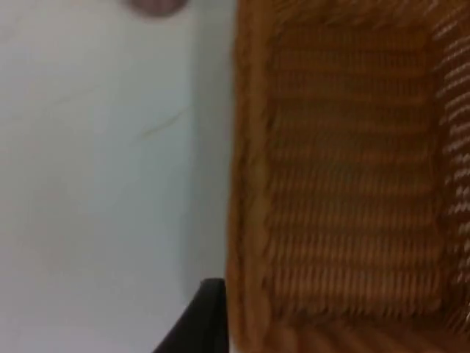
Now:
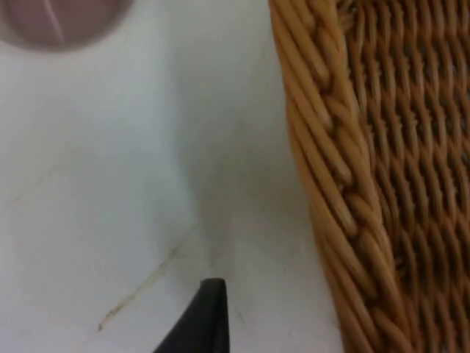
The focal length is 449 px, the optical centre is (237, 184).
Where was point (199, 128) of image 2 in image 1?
[191, 72]
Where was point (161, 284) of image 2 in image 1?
[158, 134]
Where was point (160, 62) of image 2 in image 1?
[178, 40]
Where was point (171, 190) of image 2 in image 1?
[172, 96]
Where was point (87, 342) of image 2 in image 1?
[120, 150]
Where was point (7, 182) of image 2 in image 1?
[98, 77]
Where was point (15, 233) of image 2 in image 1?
[97, 98]
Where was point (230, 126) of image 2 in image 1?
[206, 75]
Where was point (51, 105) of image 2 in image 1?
[124, 49]
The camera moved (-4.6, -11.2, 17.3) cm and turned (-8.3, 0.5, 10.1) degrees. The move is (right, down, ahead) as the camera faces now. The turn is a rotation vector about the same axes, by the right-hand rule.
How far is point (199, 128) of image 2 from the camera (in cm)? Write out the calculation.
Match in image 1: (191, 72)
Lens distortion: small
With the camera's turn undone = (191, 72) rotated by (8.3, -0.5, -10.1) degrees = (159, 11)
Disparity in y = 11 - 128 = -117 px
Pixels from centre = 11 - 184 = -173 px
Depth = (focal length × move down - pixels from centre × move ahead) / disparity = (449 × (-11.2) - (-173) × 17.3) / (-117) = (-5028.8 - (-2992.9)) / (-117) = -2035.9 / (-117) = 17.4 cm
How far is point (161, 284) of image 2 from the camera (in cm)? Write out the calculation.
Match in image 1: (158, 134)
Lens distortion: small
With the camera's turn undone = (158, 134) rotated by (8.3, -0.5, -10.1) degrees = (138, 82)
Disparity in y = 82 - 284 = -202 px
Pixels from centre = 82 - 184 = -102 px
Depth = (focal length × move down - pixels from centre × move ahead) / disparity = (449 × (-11.2) - (-102) × 17.3) / (-202) = (-5028.8 - (-1764.6)) / (-202) = -3264.2 / (-202) = 16.2 cm
